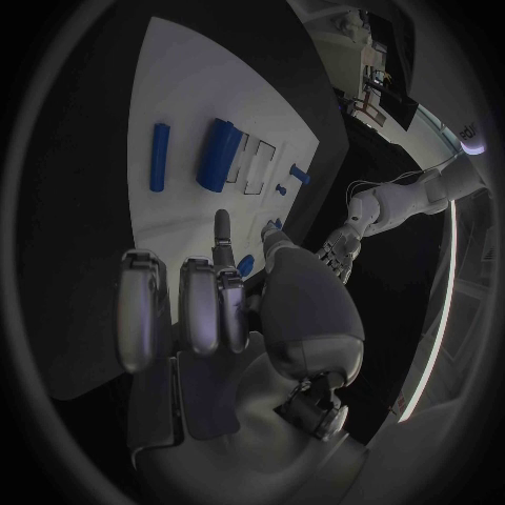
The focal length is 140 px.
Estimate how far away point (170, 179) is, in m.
0.131
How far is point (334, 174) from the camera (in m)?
0.545
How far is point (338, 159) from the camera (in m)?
0.489
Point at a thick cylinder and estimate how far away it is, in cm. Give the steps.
Position in the image: (218, 155)
Edge pixels: (205, 187), (229, 122)
Size in pixels = sqrt((229 - 205)^2 + (187 - 122)^2) = 69 px
Real size ≈ 6.0 cm
Distance = focal length * real size / size in pixels = 140 * 6.0 / 69 = 12.2 cm
